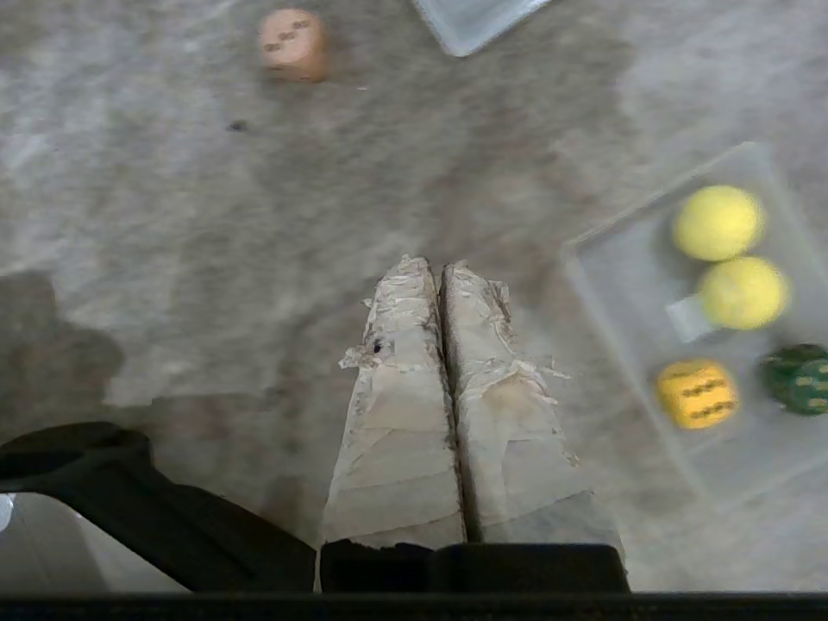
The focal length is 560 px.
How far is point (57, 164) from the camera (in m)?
0.555
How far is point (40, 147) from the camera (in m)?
0.555
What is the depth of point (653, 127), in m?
0.518
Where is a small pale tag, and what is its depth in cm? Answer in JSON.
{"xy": [687, 316], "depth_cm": 52.8}
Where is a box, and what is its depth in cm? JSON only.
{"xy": [611, 276], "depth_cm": 53.0}
